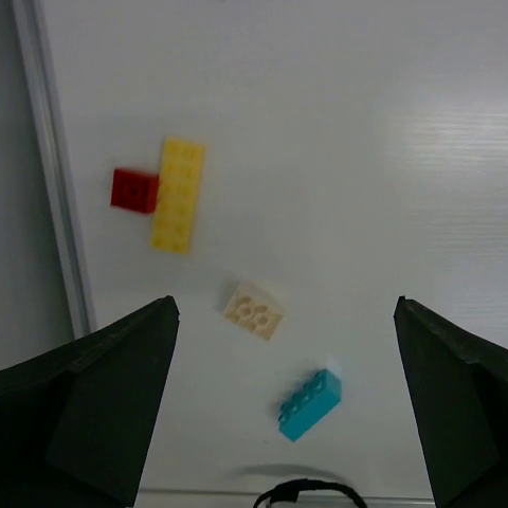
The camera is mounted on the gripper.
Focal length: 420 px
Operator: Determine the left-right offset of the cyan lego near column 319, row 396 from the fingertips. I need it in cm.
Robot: right by 2.1cm
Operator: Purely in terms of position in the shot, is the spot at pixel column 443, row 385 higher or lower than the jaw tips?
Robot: lower
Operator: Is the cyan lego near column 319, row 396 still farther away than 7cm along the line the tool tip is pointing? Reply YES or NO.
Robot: NO
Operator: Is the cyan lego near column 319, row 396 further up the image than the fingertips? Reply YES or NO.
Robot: NO
